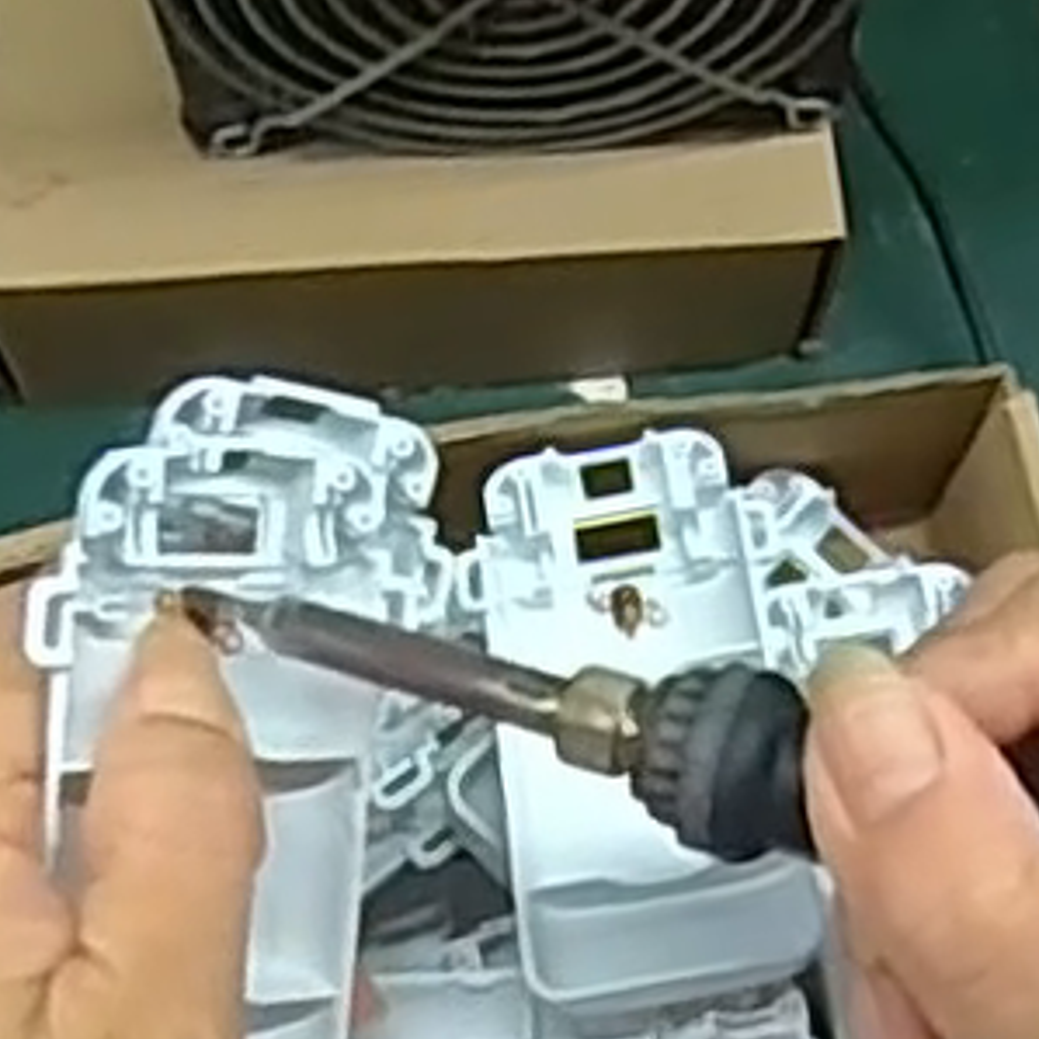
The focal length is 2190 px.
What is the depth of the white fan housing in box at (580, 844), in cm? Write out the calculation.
Edge pixels: (595, 447), (682, 1001)
Actual size: about 9.1 cm
Size in pixels = sqrt((682 - 595)^2 + (1001 - 447)^2) = 561 px
Distance from the camera = focal length * actual size / size in pixels = 2190 * 9.1 / 561 = 35.5 cm
